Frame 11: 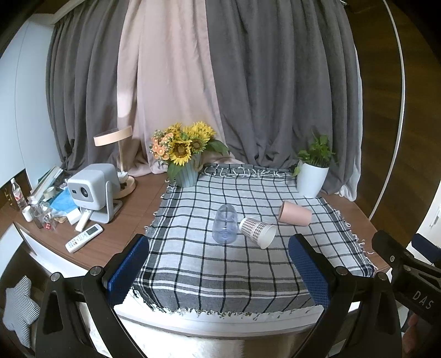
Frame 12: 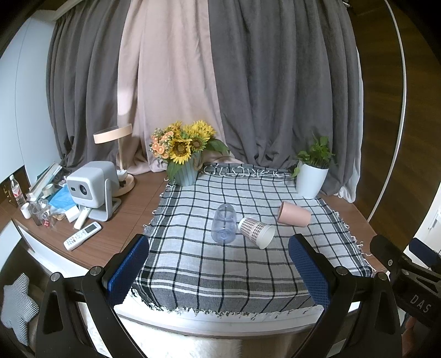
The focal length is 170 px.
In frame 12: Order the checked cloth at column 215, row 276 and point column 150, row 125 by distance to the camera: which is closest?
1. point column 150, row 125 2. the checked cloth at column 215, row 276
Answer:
2
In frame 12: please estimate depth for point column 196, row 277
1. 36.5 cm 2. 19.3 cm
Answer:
1
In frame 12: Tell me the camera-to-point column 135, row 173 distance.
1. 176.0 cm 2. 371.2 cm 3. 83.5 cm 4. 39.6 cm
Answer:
3
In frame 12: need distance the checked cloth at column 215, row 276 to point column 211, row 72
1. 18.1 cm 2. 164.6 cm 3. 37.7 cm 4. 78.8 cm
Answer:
4
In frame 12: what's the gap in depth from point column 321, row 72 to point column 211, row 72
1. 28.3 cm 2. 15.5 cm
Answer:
2
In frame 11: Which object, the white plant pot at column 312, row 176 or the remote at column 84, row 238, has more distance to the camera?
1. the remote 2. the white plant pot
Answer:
2
